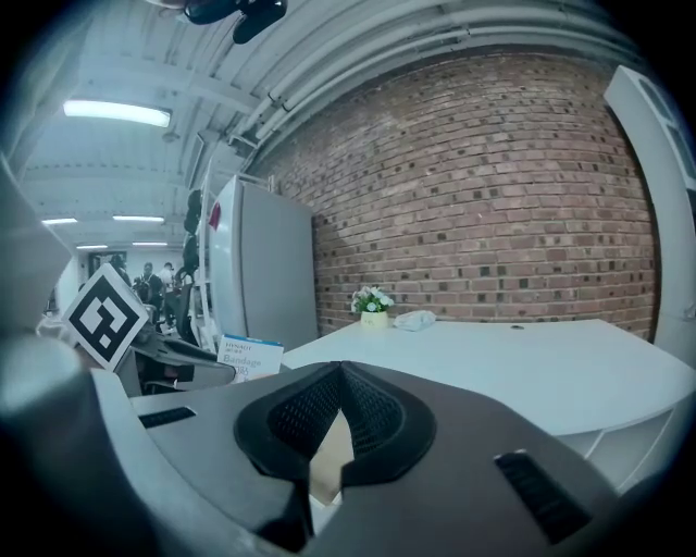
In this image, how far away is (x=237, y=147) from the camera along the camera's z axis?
1260 millimetres

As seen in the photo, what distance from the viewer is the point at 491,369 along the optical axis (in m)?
0.29

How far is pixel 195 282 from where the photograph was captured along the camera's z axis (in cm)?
105.9

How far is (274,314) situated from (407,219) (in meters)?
0.84

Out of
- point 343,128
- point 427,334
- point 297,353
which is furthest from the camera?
point 343,128

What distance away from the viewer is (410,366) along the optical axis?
15.20 inches

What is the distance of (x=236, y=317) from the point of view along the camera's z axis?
657 millimetres

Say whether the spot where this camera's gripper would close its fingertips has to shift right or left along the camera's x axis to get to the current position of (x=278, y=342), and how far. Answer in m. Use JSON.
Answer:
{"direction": "left", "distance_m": 0.370}

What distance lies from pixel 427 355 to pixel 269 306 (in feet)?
2.42

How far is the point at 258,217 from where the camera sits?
736 mm

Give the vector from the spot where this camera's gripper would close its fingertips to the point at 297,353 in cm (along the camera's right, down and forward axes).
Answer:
(-16.0, 18.9, 39.3)

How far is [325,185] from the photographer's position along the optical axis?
103.7cm

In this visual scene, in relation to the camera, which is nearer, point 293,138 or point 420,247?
point 420,247

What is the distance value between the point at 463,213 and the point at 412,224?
0.806ft

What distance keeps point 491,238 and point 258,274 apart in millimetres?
1083

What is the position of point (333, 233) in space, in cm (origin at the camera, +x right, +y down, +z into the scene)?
(-9.6, -29.5, 102.8)

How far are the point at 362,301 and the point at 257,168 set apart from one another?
201.0 cm

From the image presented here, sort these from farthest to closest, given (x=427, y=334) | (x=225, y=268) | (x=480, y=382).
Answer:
(x=225, y=268), (x=427, y=334), (x=480, y=382)

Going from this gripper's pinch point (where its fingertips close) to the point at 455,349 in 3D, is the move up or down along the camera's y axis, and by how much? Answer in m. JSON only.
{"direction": "down", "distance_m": 0.163}

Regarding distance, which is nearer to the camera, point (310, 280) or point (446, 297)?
point (446, 297)

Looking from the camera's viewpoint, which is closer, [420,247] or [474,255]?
[474,255]

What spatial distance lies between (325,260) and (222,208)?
26.75 inches

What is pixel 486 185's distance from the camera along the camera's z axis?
0.55m

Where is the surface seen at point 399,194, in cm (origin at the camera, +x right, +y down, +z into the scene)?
(26.8, -44.4, 77.9)

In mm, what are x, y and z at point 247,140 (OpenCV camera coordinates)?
(-984, -1353, 1167)

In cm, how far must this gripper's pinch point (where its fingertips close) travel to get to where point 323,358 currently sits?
40.5

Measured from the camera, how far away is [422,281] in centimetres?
75.3
